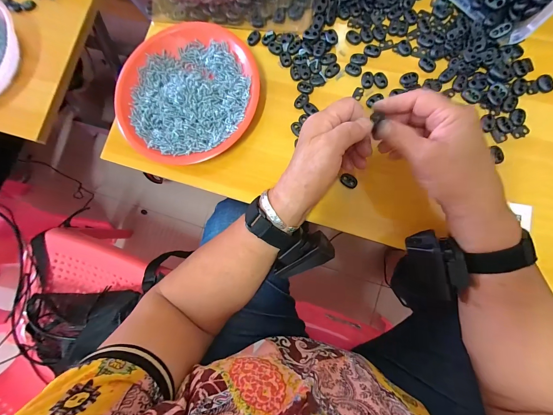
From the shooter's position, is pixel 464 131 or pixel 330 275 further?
pixel 330 275

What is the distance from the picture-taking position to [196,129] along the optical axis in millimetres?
331

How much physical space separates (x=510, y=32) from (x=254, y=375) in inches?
18.37

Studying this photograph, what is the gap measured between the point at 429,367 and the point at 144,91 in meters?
0.525

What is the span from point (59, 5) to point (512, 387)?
768 mm

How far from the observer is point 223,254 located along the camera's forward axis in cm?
27.4

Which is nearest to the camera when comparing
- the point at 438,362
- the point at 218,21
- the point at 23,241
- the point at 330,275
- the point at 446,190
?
the point at 446,190

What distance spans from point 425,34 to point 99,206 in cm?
101.4

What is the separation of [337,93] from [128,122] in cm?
28.5

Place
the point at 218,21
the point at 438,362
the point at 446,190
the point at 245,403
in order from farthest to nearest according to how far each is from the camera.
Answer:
the point at 218,21, the point at 438,362, the point at 446,190, the point at 245,403

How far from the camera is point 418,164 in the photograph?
0.222 m

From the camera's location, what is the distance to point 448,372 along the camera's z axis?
0.299 m

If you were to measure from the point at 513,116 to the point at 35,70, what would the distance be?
67.7 centimetres

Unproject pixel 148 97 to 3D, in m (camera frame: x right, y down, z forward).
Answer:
(-0.176, -0.150, 0.340)

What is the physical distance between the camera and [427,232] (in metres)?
0.248

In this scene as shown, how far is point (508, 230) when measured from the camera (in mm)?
211

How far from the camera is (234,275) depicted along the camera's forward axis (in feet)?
0.904

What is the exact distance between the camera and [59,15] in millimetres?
400

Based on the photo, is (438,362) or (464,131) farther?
(438,362)

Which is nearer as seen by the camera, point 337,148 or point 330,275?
point 337,148

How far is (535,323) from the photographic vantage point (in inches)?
8.28

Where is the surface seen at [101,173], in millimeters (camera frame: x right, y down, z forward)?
(-619, -122, 879)

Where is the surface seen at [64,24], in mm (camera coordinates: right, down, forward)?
(-338, -292, 396)
